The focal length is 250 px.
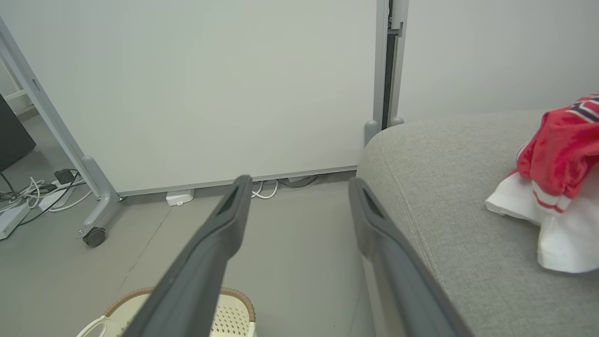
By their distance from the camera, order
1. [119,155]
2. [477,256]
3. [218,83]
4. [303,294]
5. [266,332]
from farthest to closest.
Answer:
[119,155] → [218,83] → [303,294] → [266,332] → [477,256]

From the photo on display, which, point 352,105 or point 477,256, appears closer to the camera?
point 477,256

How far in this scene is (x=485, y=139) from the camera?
1.176 feet

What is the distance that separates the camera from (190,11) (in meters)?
0.586

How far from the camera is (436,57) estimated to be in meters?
0.647

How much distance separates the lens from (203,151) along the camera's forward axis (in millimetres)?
803

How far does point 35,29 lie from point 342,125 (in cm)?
86.6

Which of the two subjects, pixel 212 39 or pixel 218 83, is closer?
pixel 212 39

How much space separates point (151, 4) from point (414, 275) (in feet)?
2.522

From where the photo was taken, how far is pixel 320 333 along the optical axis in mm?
495

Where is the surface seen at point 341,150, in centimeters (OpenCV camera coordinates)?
(13.7, -6.0, 80.7)

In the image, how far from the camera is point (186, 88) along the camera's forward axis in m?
0.687

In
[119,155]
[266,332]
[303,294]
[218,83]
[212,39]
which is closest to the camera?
[266,332]

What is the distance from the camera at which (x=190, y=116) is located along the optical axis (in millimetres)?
735

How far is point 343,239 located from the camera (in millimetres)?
685

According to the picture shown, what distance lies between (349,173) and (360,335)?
22.21 inches

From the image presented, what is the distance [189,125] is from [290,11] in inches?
17.08

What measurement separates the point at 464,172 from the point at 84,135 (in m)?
1.017

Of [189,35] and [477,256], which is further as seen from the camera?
[189,35]

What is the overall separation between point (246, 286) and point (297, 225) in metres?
0.225

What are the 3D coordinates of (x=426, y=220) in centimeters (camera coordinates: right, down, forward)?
(14.6, 6.0, 27.5)

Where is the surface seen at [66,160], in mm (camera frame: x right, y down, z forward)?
(-1414, -51, 1434)

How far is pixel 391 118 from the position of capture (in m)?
0.749
